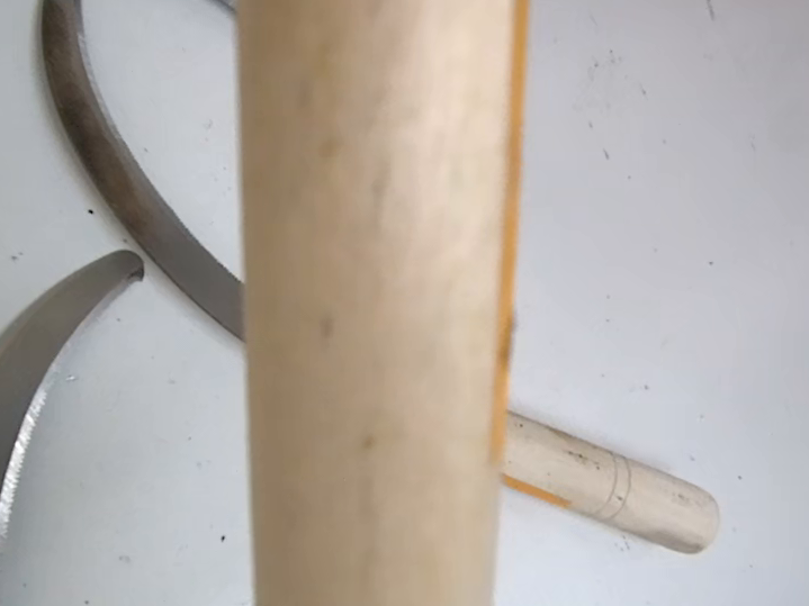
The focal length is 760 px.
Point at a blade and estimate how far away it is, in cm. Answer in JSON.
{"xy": [159, 229], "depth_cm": 22.5}
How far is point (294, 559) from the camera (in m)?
0.060
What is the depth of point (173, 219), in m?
0.228
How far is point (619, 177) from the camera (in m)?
0.338
